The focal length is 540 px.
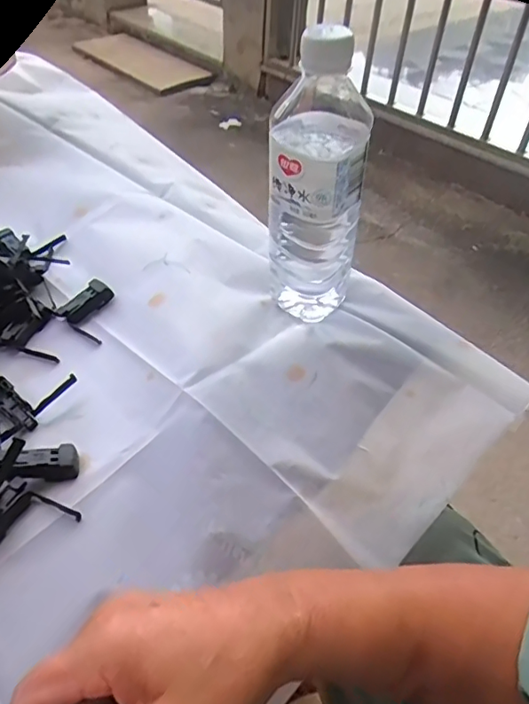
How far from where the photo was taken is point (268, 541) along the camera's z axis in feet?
1.058

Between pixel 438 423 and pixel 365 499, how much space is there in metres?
0.082

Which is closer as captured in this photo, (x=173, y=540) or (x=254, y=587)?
(x=254, y=587)

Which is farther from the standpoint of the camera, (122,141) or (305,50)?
(122,141)

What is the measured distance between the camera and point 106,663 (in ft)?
0.700

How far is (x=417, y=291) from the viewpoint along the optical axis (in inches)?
57.50

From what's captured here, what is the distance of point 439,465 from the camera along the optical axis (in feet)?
1.219

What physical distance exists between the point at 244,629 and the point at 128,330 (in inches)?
10.71

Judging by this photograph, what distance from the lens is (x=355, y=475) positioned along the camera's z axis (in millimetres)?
360

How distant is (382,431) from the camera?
38.5cm

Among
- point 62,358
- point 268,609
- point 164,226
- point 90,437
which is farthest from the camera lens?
point 164,226

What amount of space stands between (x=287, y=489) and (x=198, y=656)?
13.6 cm

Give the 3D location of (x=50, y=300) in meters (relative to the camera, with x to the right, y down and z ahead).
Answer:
(-0.185, -0.045, 0.466)

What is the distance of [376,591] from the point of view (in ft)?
0.871

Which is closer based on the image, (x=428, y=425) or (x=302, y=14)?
(x=428, y=425)

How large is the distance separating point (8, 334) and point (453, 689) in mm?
381

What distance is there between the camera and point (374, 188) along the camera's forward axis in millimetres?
1719

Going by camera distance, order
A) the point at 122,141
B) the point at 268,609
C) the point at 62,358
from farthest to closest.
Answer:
the point at 122,141 → the point at 62,358 → the point at 268,609

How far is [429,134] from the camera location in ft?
5.831

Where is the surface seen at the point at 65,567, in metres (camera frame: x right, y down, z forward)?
(-0.114, 0.124, 0.309)

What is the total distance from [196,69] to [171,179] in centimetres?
202.7

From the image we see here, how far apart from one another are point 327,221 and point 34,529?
276mm

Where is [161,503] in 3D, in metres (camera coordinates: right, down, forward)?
(-0.064, 0.094, 0.333)
